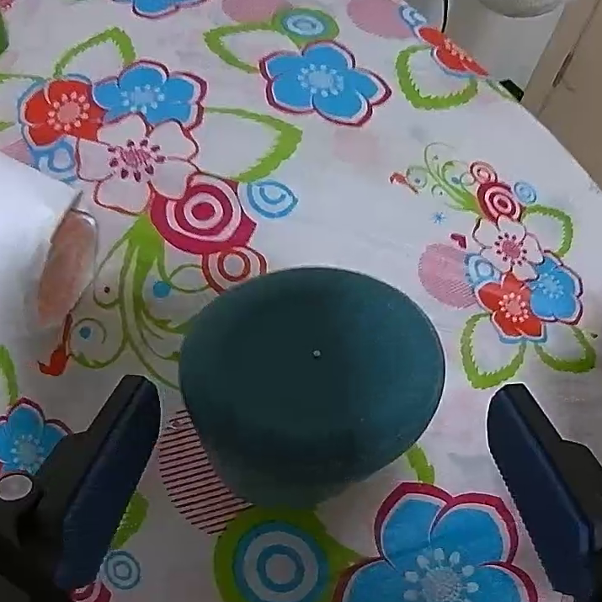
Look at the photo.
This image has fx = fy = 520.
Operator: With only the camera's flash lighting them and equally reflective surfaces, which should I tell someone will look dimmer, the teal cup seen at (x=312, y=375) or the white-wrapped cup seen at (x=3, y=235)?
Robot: the white-wrapped cup
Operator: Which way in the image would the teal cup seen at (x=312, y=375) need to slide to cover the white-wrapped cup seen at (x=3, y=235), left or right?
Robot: left
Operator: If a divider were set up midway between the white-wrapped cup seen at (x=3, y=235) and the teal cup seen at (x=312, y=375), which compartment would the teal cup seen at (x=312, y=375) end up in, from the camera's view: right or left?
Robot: right
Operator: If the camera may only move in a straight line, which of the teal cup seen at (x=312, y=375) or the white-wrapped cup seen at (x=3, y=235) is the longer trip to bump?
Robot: the white-wrapped cup
